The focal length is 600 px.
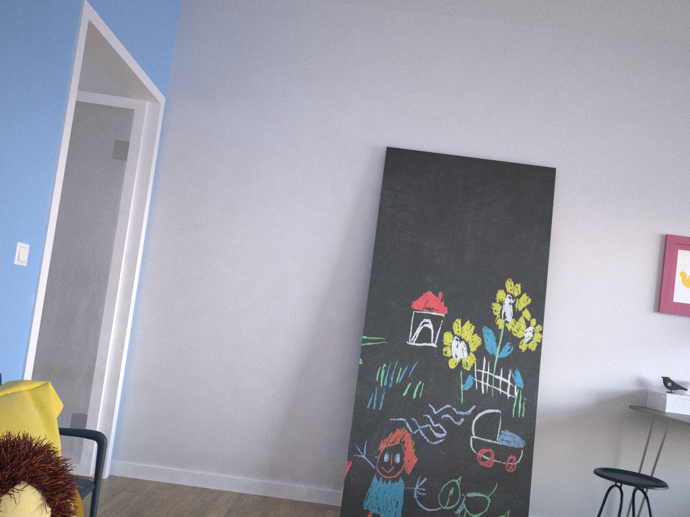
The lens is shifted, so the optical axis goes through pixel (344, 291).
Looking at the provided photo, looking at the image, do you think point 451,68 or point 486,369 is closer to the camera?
point 486,369

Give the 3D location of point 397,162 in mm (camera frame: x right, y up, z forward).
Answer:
(296, 722, 3344)

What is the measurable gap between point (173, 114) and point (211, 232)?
0.72 meters

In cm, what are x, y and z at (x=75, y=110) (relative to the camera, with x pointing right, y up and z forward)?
(-148, 99, 328)

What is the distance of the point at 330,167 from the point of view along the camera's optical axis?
11.1 ft

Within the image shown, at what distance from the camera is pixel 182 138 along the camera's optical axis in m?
3.40

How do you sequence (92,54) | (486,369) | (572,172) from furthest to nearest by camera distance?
(572,172) → (486,369) → (92,54)

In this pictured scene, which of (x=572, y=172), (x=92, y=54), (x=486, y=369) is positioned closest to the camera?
(x=92, y=54)

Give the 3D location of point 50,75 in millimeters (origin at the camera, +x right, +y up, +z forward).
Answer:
(-1083, 796, 2193)

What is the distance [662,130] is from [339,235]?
1922 mm

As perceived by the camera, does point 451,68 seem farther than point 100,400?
Yes

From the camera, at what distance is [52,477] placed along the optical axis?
819 millimetres

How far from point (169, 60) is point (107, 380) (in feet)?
5.99

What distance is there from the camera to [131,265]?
327cm

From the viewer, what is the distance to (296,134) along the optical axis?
3400 millimetres

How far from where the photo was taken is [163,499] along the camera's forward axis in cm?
300

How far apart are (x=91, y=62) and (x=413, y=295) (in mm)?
2277

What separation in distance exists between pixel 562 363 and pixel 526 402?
1.17 ft

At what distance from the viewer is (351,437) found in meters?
3.11

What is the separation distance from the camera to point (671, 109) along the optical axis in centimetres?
339

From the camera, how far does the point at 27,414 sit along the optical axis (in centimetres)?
114

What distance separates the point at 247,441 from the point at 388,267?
124 centimetres

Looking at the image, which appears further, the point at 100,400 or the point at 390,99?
the point at 390,99
